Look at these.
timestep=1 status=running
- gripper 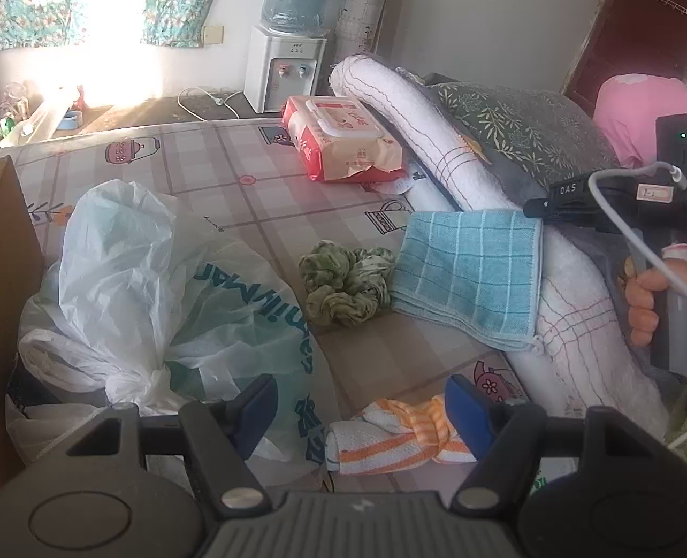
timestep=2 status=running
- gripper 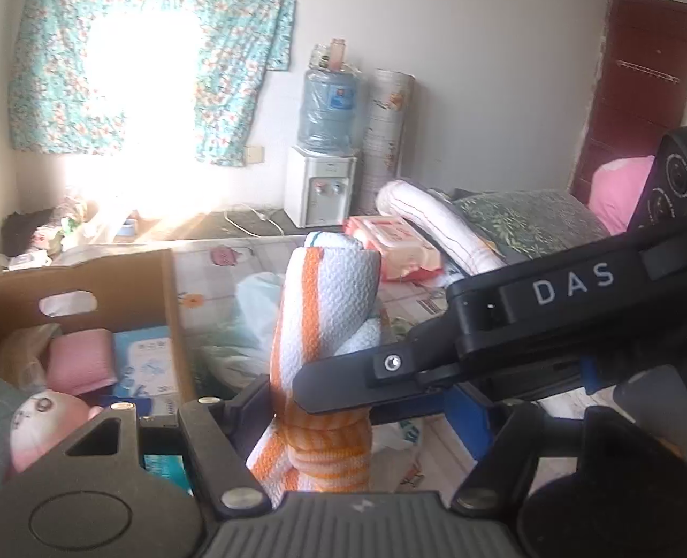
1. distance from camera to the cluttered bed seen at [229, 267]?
Around 0.634 metres
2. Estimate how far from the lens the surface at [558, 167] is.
Around 2.570 metres
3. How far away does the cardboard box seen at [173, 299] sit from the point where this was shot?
Around 0.348 metres
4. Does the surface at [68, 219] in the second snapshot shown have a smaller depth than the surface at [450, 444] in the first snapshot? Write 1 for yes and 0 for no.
0
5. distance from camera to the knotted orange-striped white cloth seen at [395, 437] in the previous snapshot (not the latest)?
Around 0.233 metres
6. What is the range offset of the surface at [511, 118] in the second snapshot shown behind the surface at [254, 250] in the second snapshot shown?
Around 1.515 metres
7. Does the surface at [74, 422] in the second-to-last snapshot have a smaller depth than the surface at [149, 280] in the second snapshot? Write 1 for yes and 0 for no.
1
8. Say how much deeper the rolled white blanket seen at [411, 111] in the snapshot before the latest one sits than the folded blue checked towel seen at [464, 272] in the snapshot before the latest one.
Around 0.090 metres
